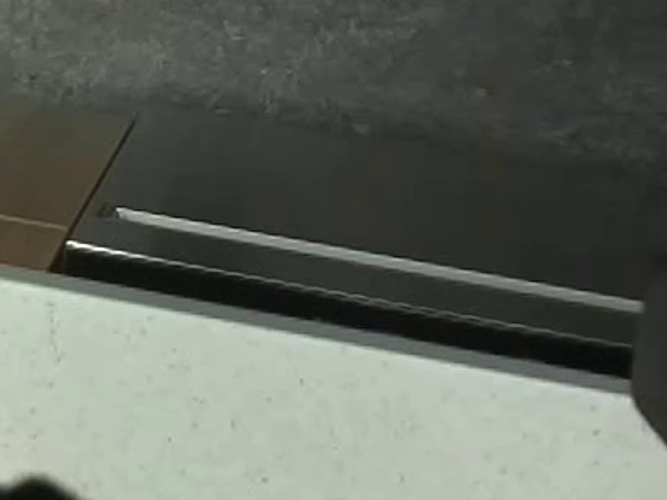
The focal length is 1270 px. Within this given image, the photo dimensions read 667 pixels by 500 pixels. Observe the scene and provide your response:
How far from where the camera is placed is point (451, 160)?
129.8 cm

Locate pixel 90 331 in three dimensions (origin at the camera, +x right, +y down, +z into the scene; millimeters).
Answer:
(-110, 38, 577)

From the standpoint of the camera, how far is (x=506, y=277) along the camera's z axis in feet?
2.546

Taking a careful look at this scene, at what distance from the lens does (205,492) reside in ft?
1.964

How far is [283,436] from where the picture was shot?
1.951 ft

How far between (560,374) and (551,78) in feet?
2.808

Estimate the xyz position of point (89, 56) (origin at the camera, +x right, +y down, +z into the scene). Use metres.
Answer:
(-0.266, -0.213, 1.376)

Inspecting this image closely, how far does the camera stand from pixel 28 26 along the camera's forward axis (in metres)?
1.365

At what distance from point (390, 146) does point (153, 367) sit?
2.592 ft

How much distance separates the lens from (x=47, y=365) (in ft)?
1.901

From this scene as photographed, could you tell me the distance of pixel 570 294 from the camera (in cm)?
75.3

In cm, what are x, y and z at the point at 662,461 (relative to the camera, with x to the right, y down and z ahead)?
(13.7, 9.0, 60.8)

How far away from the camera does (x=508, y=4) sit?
55.09 inches

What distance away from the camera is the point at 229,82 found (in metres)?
1.394

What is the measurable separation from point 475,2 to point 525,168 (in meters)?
0.188

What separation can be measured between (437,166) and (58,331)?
722mm
